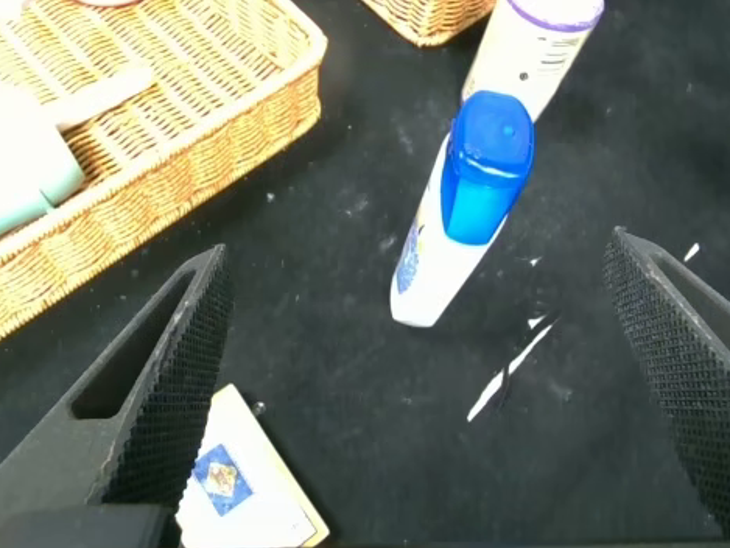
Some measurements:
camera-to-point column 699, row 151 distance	16.4 inches.
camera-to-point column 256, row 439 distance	10.9 inches.
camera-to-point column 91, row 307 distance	12.3 inches.
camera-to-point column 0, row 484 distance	2.6 inches.
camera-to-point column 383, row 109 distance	15.7 inches.
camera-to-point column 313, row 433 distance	11.7 inches.
